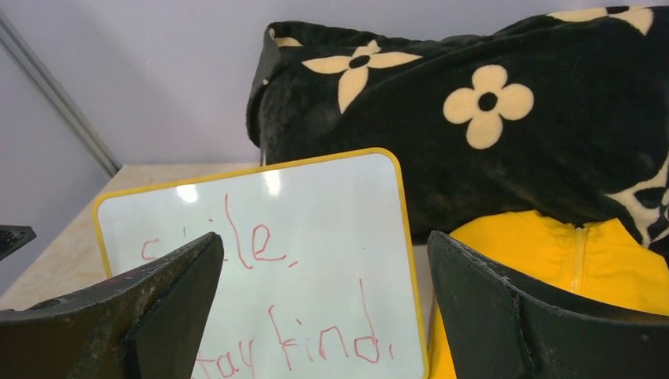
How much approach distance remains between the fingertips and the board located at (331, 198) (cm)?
15.0
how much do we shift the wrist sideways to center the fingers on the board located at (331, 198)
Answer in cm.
right: 0.1
